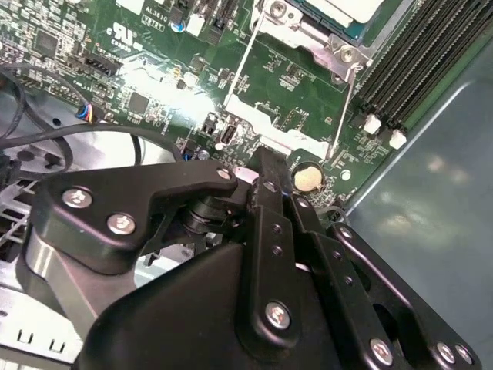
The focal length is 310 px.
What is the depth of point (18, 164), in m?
0.166
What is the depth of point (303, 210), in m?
0.124
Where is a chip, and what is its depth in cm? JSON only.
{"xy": [137, 104], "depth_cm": 19.3}
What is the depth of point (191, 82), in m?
0.186
